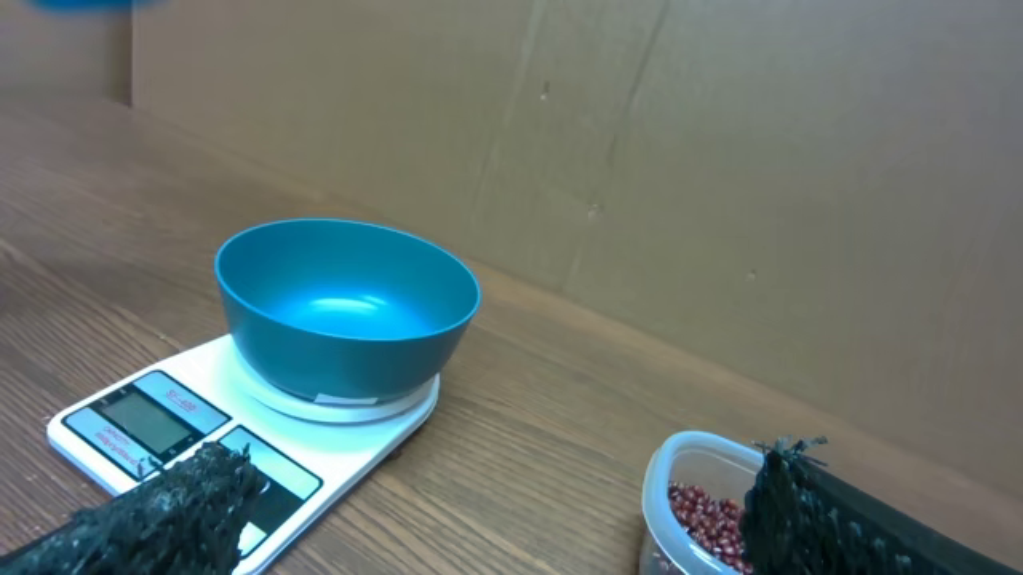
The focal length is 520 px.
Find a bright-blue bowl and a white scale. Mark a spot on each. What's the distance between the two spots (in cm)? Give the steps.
Bright-blue bowl: pixel (349, 297), depth ~ 41.2 cm
White scale: pixel (197, 400), depth ~ 31.1 cm
Difference across the image ~ 8.5 cm
Depth difference = 41.2 - 31.1 = 10.1 cm
Total distance = sqrt(difference across the image**2 + depth difference**2) = sqrt(8.5**2 + 10.1**2) = 13.2 cm
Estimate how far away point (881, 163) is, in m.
0.492
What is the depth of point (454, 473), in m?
0.345
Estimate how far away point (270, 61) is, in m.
0.741
